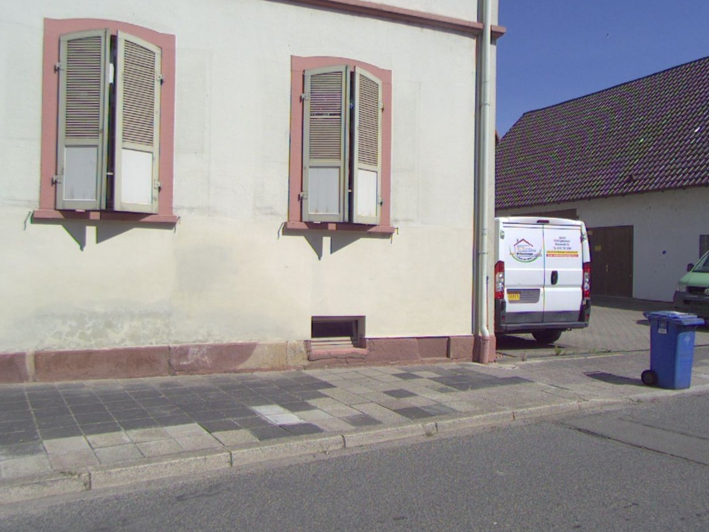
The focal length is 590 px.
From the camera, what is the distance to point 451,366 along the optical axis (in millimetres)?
7932

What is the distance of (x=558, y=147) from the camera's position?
93.4 feet

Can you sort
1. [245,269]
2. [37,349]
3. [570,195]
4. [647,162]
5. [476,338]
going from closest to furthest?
1. [37,349]
2. [245,269]
3. [476,338]
4. [647,162]
5. [570,195]

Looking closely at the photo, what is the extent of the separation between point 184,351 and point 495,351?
4.76m

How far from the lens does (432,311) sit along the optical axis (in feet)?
27.2

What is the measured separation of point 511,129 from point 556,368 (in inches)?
1092

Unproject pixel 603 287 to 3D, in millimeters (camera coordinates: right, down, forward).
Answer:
(9504, 773, 23933)

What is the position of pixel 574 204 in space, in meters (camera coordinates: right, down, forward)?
(8.93, -2.43, 25.31)

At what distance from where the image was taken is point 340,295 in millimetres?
7649

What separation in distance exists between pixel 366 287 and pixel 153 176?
3029mm

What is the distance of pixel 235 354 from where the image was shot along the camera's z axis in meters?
7.01

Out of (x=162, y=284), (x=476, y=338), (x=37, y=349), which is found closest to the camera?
(x=37, y=349)

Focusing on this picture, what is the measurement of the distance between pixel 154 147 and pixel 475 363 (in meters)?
4.92

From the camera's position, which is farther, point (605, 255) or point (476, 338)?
point (605, 255)

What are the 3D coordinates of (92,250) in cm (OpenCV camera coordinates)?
(-289, -16, 631)

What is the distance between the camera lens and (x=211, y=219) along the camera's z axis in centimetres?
689

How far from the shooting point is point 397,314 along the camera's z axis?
803cm

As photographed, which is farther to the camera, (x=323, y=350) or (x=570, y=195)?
(x=570, y=195)

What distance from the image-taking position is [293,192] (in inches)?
289

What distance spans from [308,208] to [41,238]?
307 cm

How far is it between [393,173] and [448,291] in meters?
1.78

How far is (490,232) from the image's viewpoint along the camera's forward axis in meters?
10.2

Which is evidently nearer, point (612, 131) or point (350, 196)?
point (350, 196)
